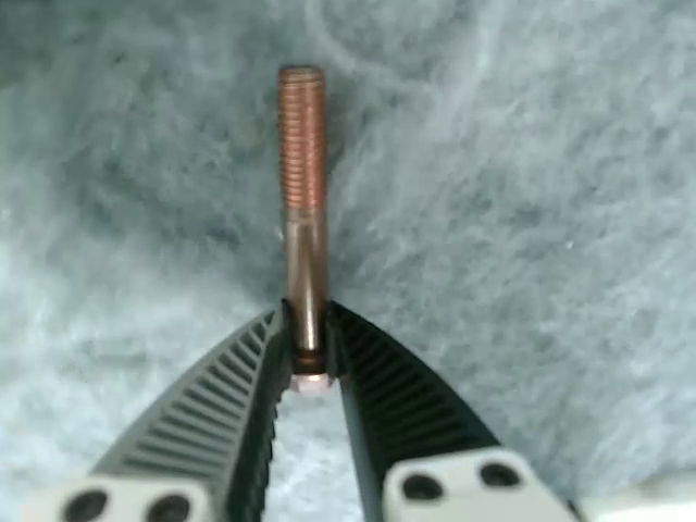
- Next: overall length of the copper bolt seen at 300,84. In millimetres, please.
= 71
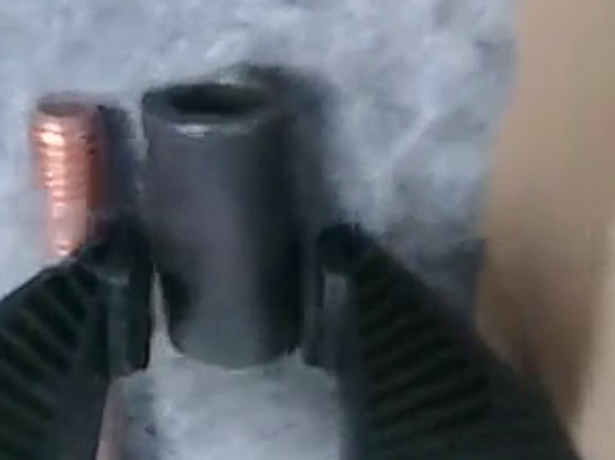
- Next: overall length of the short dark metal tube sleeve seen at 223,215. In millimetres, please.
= 35
